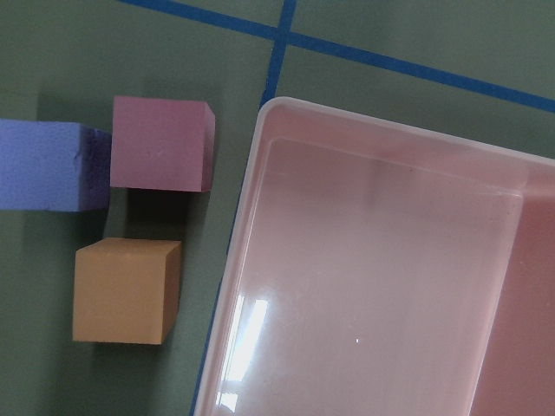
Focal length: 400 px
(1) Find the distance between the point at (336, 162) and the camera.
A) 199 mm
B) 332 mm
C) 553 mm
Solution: B
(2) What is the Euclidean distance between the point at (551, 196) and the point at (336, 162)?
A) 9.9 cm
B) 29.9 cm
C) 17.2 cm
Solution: C
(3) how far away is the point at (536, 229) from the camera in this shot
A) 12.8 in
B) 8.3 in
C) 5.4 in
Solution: A
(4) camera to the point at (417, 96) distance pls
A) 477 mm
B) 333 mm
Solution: B
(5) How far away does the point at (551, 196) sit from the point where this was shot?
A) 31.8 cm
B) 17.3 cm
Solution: A
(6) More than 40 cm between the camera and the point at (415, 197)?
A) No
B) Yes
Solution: A
